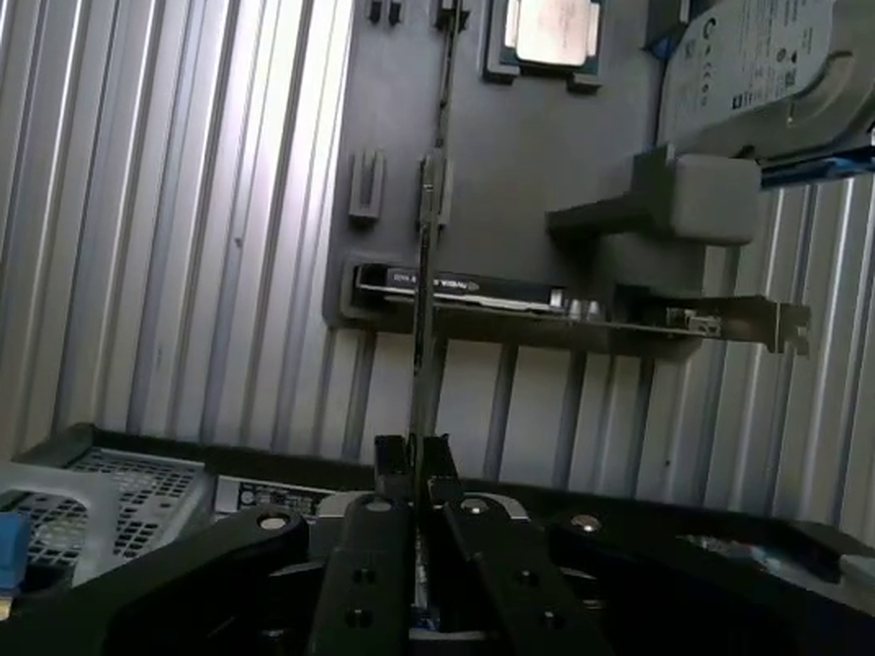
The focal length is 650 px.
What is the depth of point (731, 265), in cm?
36.2
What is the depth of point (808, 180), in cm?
24.0
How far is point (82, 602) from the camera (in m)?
0.078
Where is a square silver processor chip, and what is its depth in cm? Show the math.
Location: (551, 18)
Opposite edges: (508, 20), (596, 29)
Span in the image = sqrt((596 - 508)^2 + (29 - 20)^2) = 88 px
Real span: about 4.7 cm
Distance = focal length * real span / span in the image = 650 * 4.7 / 88 = 34.7 cm
